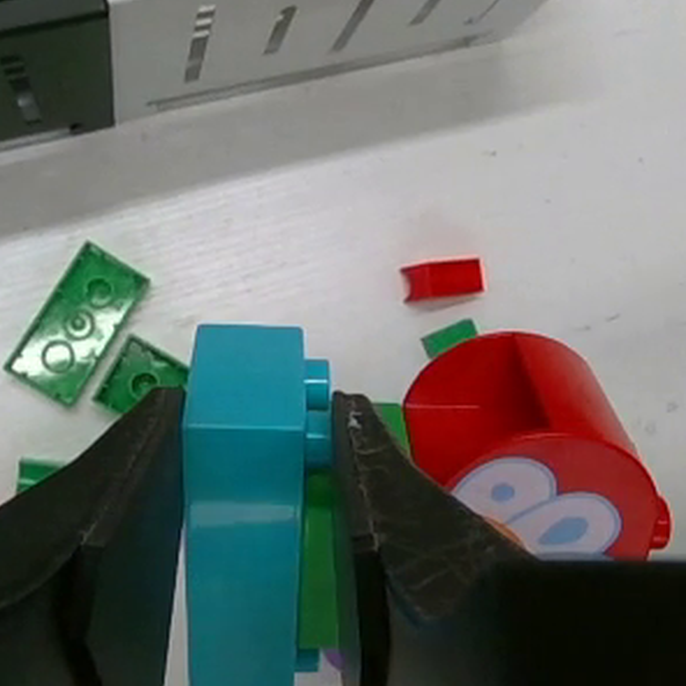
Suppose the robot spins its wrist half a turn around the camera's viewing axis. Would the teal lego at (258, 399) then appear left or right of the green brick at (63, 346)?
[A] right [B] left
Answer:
B
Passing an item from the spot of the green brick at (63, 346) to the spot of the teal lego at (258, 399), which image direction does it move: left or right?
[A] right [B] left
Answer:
A
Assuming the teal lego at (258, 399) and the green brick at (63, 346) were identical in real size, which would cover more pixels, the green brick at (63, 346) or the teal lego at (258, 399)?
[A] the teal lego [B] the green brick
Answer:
A
